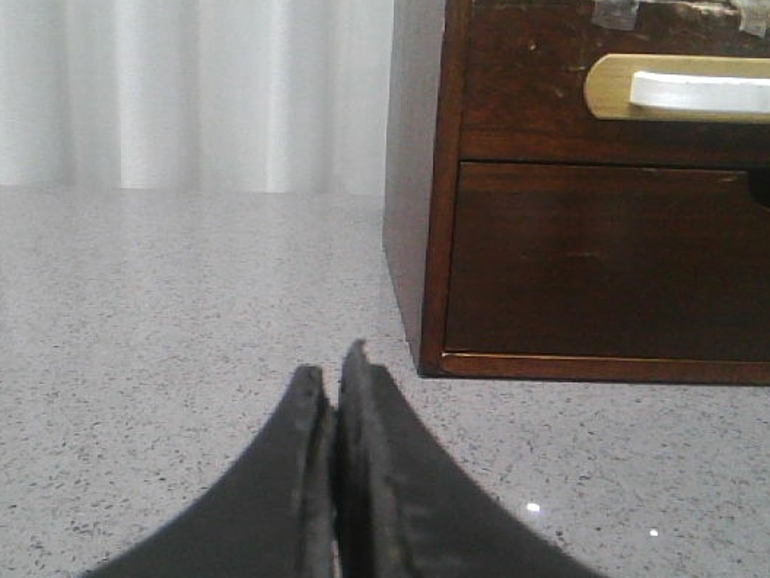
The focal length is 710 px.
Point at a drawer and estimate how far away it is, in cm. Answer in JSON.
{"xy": [613, 263], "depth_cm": 35.8}
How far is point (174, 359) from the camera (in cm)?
39.0
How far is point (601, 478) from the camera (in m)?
0.298
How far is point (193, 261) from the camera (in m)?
0.550
